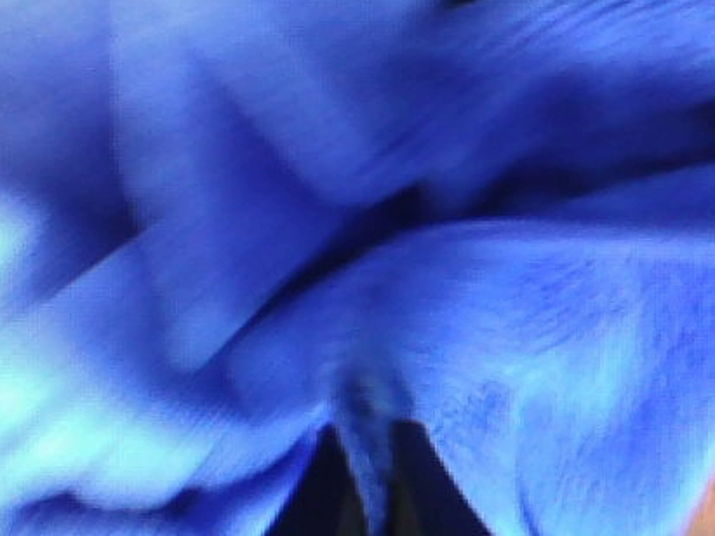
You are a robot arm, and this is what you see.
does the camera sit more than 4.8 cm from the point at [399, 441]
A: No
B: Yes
B: Yes
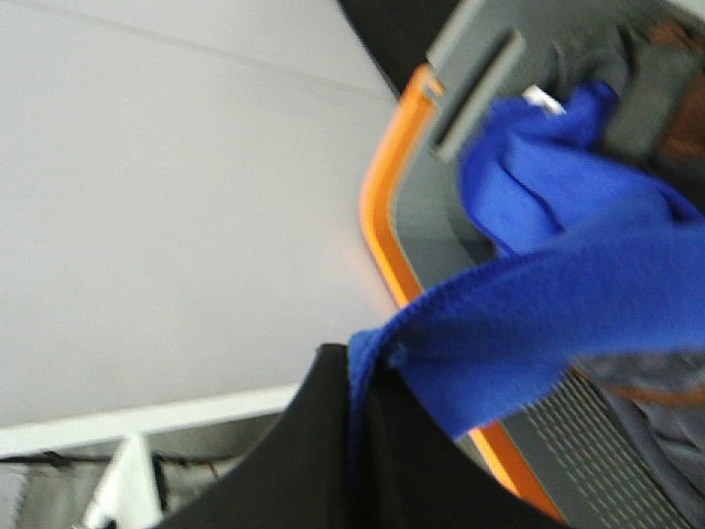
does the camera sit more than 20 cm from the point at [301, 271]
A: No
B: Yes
B: Yes
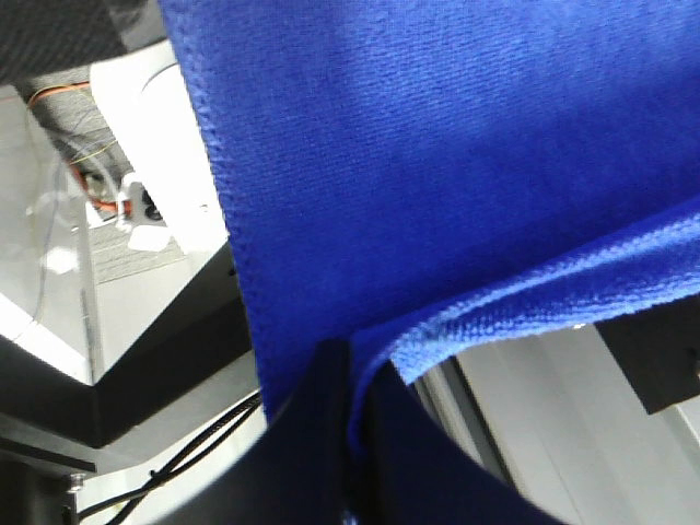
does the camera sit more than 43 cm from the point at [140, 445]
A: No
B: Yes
A: No
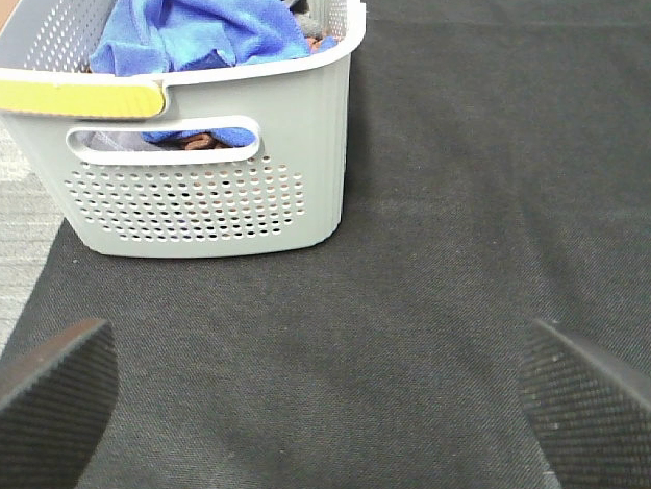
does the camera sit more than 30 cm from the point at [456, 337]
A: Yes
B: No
A: Yes
